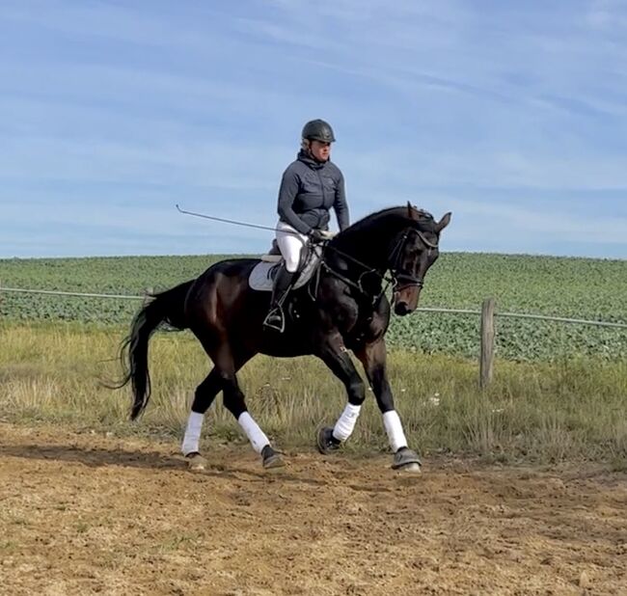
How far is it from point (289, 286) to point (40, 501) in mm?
2654

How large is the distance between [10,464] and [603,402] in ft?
20.7

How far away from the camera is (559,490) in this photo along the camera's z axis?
740 cm

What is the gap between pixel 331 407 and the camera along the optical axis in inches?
415

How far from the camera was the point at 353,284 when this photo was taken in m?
7.82

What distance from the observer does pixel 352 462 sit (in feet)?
28.9

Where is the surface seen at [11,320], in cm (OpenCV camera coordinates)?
(-759, 57, 2339)

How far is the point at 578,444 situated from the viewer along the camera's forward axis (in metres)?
8.95

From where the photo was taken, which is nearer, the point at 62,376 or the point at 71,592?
the point at 71,592

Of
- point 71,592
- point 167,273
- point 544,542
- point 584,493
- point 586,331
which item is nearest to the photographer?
point 71,592

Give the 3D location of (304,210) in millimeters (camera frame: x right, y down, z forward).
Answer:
(-81, -771, 8234)

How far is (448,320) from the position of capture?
25328mm

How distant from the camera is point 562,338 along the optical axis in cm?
2188

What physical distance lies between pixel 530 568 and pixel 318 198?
401 cm

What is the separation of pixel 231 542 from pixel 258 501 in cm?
124

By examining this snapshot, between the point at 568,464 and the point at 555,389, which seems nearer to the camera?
the point at 568,464

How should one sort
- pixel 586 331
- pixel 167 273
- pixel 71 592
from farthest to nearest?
pixel 167 273
pixel 586 331
pixel 71 592

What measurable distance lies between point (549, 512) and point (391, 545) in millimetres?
1517

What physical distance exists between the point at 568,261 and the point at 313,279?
62.0 m

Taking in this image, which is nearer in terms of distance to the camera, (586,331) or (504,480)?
(504,480)

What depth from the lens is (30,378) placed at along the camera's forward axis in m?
13.3

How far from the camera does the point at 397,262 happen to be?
24.3 feet

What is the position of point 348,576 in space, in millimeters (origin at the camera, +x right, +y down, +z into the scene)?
(190, 1503, 5035)
